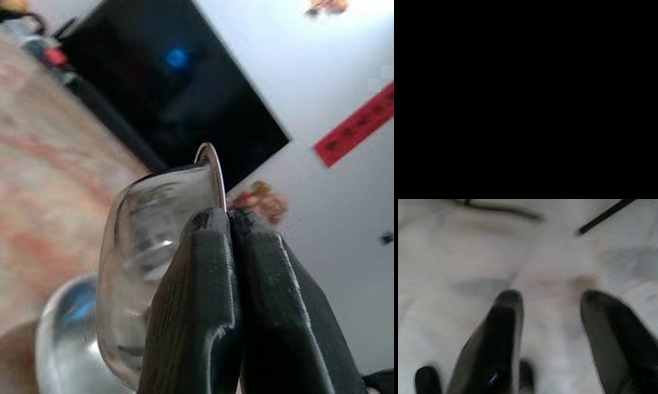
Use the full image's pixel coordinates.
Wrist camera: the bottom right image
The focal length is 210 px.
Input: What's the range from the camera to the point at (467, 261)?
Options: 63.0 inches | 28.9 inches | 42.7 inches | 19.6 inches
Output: 28.9 inches
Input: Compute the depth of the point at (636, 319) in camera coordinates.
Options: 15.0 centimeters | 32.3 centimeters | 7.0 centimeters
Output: 7.0 centimeters
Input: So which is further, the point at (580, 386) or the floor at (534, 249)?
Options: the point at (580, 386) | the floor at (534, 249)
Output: the floor at (534, 249)
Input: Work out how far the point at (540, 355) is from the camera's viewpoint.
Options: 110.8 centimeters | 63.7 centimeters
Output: 63.7 centimeters
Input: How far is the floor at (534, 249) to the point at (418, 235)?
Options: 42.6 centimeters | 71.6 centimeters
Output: 42.6 centimeters
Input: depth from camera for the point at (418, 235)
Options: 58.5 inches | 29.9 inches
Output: 29.9 inches
